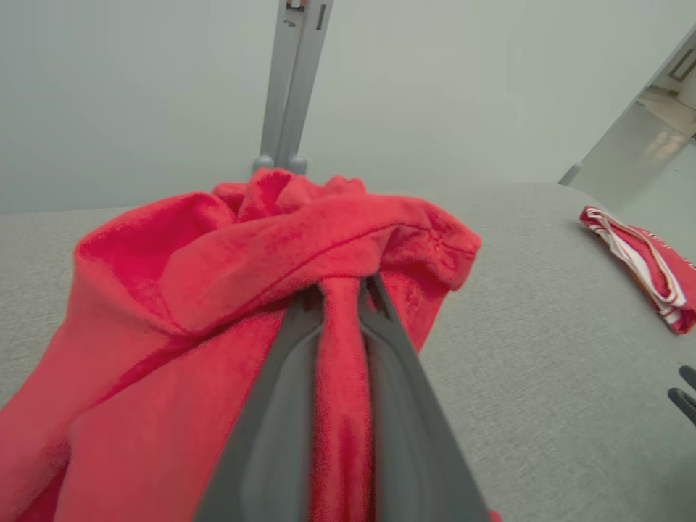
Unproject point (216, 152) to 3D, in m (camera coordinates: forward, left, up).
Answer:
(0.604, 0.232, 0.192)

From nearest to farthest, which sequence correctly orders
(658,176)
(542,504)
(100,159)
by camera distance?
(542,504) → (100,159) → (658,176)

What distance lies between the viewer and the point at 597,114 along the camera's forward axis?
0.985m

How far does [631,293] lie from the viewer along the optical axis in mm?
463

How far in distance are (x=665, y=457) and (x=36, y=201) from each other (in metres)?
0.857

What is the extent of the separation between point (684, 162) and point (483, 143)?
3124 mm

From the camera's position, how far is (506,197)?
0.546m

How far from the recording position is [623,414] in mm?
325

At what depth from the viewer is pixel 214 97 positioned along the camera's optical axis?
0.532 metres

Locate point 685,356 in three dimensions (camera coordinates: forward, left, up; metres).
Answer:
(0.416, -0.392, -0.111)

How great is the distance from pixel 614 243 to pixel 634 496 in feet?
1.102

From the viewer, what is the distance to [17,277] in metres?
0.239

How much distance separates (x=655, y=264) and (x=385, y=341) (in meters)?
0.583

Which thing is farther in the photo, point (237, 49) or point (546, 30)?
point (546, 30)

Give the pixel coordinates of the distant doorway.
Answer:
(685, 72)

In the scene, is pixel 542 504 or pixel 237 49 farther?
pixel 237 49

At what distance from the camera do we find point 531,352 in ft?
1.099

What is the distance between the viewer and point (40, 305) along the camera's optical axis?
23.0 centimetres
